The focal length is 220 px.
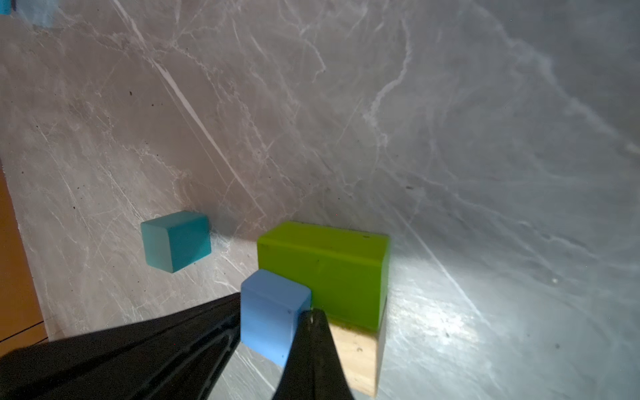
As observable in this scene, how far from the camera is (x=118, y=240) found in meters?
0.232

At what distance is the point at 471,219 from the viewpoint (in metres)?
0.097

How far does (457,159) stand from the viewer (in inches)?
3.77

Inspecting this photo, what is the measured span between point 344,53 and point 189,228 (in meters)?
0.140

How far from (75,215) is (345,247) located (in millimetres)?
338

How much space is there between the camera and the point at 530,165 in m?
0.086

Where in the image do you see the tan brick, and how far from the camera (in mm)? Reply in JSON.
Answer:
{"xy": [356, 357], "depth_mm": 99}

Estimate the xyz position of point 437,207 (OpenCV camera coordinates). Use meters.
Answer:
(0.057, 0.006, 0.102)

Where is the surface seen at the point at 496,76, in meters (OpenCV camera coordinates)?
(0.070, -0.042, 0.086)

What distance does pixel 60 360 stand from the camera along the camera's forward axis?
0.072 m

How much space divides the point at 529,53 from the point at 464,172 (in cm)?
4.4

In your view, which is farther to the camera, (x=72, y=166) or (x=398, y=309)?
(x=72, y=166)

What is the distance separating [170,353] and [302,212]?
8.1 centimetres

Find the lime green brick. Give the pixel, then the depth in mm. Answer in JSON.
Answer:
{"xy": [322, 273], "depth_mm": 98}

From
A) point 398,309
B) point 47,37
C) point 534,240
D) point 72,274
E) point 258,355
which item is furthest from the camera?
point 72,274

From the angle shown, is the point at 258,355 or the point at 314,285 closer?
the point at 314,285

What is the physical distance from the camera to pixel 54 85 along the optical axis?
0.233m

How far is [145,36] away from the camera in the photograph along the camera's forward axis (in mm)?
163

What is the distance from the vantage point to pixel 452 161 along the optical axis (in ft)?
0.317
